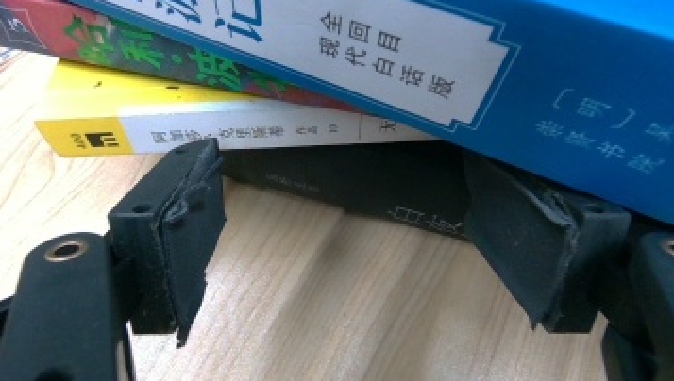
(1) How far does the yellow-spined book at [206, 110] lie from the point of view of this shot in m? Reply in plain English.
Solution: It's about 0.098 m away.
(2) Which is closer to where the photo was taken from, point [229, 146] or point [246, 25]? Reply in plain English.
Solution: The nearer one is point [246, 25].
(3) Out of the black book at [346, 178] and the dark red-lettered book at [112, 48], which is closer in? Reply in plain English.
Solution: The dark red-lettered book, it seems.
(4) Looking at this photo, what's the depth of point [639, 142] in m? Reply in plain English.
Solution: Point [639, 142] sits about 0.062 m away.
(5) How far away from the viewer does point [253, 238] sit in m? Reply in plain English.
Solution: Roughly 0.140 m from the viewpoint.
